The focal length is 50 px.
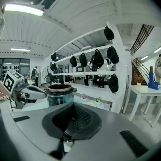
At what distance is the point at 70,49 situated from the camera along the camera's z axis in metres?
1.442

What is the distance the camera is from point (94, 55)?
73.6 cm

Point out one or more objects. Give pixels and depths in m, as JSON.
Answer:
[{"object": "pot", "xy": [58, 93], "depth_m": 0.306}]

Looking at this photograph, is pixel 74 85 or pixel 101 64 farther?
pixel 74 85

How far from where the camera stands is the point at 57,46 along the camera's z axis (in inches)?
96.20

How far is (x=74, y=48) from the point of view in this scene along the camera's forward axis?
54.20 inches

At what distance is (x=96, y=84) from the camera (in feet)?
5.791

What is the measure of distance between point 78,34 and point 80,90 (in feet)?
7.134

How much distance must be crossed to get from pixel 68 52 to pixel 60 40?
1300 mm

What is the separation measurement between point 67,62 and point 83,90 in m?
1.160

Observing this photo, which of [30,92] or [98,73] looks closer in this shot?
[30,92]

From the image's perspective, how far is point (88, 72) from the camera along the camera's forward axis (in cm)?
89.8

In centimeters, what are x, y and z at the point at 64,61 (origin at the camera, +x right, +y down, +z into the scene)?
(-48.7, -59.9, 141.0)

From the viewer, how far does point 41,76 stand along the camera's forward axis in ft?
11.495

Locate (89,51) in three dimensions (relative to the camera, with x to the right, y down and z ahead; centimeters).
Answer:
(17.7, -53.3, 82.3)

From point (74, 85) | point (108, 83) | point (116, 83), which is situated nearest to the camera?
point (116, 83)

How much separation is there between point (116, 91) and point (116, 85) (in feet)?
0.348

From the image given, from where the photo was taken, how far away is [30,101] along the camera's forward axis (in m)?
0.123
